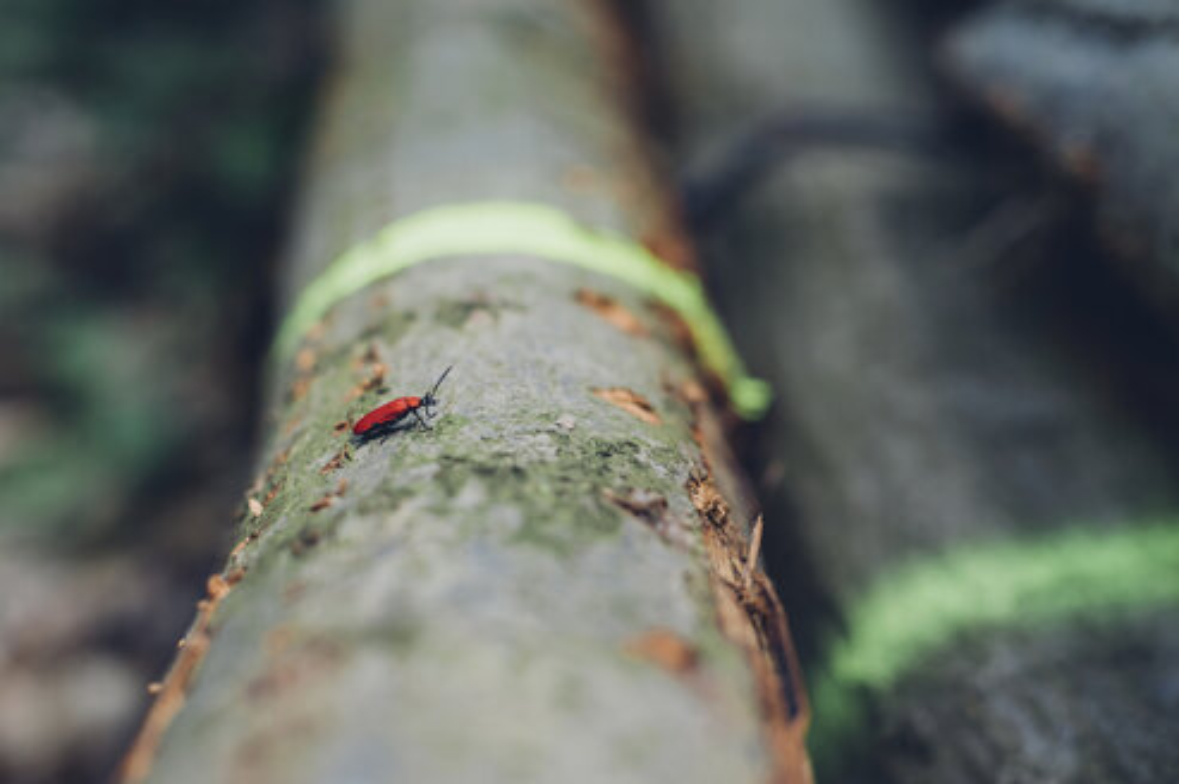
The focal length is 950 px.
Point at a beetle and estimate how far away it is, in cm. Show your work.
Pixel: (398, 414)
Edge pixels: (352, 436), (453, 366)
Apparent size = √((453 - 352)² + (436 - 366)²) = 123 px
Physical size ≈ 1.8 cm
Distance from the camera = focal length × physical size / apparent size = 950 × 1.8 / 123 = 13.9 cm
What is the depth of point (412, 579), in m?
0.115
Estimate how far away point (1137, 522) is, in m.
0.185
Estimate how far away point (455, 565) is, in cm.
11.7
